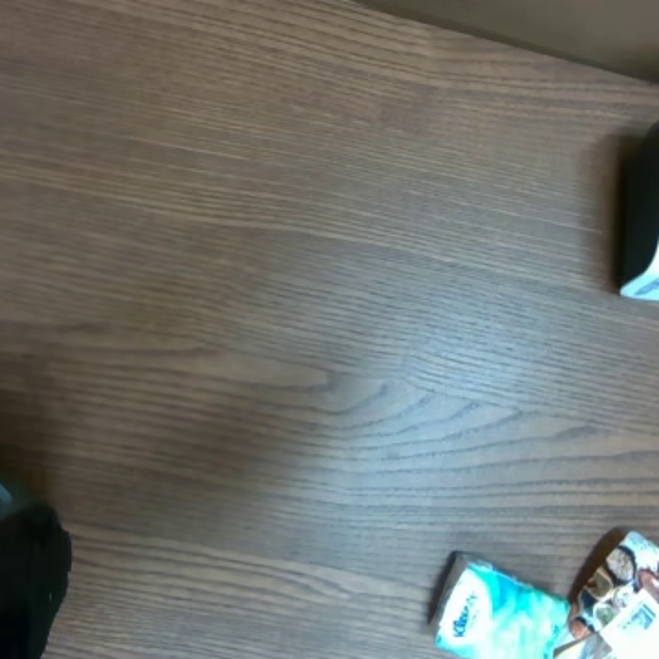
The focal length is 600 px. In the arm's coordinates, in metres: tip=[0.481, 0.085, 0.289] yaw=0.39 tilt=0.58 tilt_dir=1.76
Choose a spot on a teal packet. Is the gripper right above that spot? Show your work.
Teal packet: at (500, 621)
Where the gripper would land: (309, 431)
Gap right in the image: about 0.117 m
Gap up in the image: about -0.113 m
Image right, in the arm's axes = (cos(yaw), sin(yaw)) = (cos(0.39), sin(0.39)) = (0.925, 0.380)
Image up, in the arm's axes = (-sin(yaw), cos(yaw)) = (-0.380, 0.925)
Move = gap right * image right + gap up * image up = 0.117 * (0.925, 0.380) + (-0.113) * (-0.380, 0.925) = (0.151, -0.060) m
New position = tip + move = (0.481, 0.085) + (0.151, -0.060) = (0.632, 0.025) m
Length of the move = sqrt(0.151^2 + (-0.060)^2) = 0.162 m
Lined up (within 0.02 m)? 0.162 >= 0.02, so no
